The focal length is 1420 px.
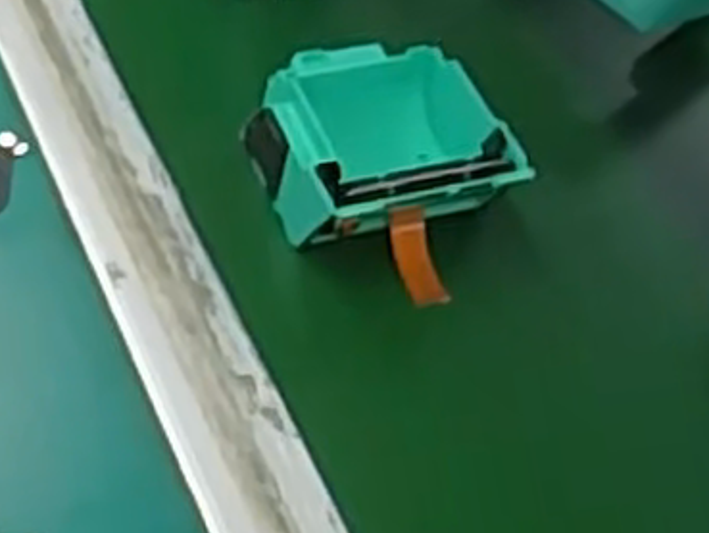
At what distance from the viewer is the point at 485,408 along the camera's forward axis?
47.1cm

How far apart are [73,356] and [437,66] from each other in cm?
16.3

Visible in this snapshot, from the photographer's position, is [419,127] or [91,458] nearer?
[91,458]

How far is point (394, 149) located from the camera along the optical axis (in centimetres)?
47.7

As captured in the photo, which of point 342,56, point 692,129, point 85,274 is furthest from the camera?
point 692,129

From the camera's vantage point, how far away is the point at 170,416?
416mm

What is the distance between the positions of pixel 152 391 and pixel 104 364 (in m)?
0.019

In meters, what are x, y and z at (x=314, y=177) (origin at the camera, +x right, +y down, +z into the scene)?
(-0.013, -0.028, 0.451)

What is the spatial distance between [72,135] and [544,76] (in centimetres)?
19.3

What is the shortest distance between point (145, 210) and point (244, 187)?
0.150 ft

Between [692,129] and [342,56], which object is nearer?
[342,56]

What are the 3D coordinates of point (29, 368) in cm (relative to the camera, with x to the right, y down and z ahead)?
(-9.7, 3.1, 42.2)

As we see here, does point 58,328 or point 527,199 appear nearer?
point 58,328

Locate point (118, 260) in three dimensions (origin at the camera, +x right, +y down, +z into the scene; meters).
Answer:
(-0.076, -0.002, 0.451)

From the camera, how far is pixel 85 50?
507 millimetres

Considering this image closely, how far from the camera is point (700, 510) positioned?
45.4 centimetres

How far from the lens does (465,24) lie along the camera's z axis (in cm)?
58.1

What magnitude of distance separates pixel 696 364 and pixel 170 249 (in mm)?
179

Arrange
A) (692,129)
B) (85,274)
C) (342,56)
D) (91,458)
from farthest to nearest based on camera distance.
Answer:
(692,129)
(342,56)
(85,274)
(91,458)

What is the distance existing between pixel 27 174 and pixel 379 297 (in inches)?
4.93

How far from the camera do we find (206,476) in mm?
407

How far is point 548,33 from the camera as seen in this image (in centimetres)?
58.1

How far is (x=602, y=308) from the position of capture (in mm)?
494
